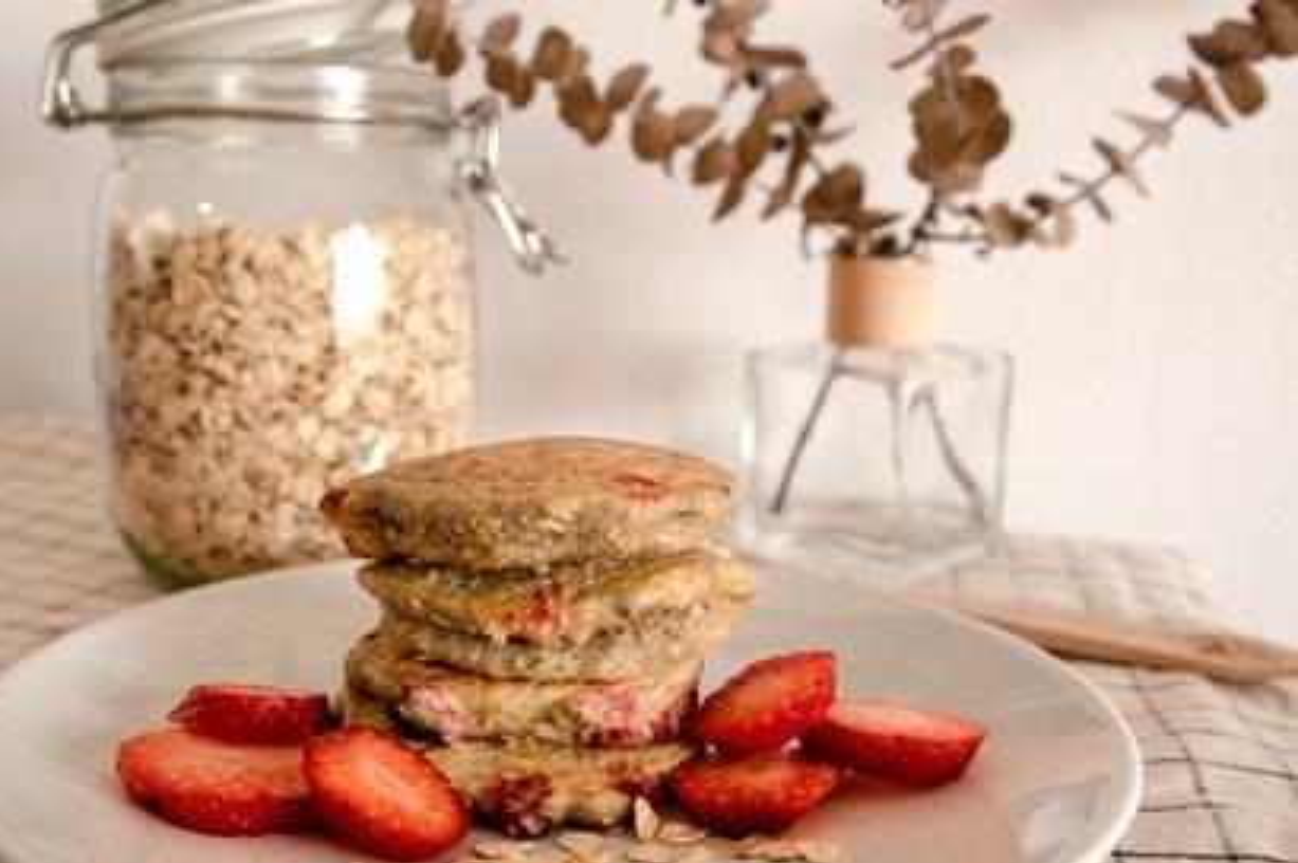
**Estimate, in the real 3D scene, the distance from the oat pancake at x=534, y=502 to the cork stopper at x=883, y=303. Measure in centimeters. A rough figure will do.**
26 cm.

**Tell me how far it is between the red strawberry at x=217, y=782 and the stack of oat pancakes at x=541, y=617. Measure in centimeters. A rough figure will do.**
7 cm.

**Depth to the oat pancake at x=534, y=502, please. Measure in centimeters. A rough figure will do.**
47 cm.

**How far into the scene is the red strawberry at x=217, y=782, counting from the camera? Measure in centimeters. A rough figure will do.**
46 cm.

